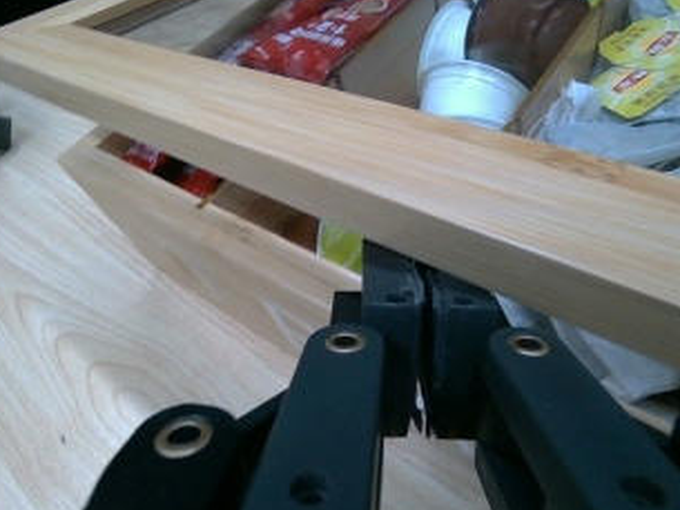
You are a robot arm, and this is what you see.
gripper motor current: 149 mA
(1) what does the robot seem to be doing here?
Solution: opening or closing a box lid
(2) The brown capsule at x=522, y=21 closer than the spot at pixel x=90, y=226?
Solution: yes
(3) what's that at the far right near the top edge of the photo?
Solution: it's some small yellow packets with red and green printing.
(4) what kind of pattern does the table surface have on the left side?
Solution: it has a pale wood grain with curved, looping lines.
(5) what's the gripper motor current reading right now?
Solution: the gripper motor current is 149 mA.
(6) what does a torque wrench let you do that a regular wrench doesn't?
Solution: it lets you tighten a bolt to a specific torque.
